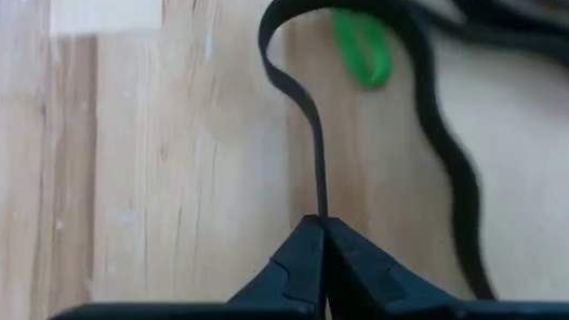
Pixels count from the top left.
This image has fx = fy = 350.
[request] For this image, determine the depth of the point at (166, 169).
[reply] From the lens, the point at (166, 169) is about 12.1 cm away.
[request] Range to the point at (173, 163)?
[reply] The scene depth at the point at (173, 163) is 12.1 cm.
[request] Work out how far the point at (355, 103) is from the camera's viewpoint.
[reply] The point at (355, 103) has a depth from the camera of 11.8 cm.
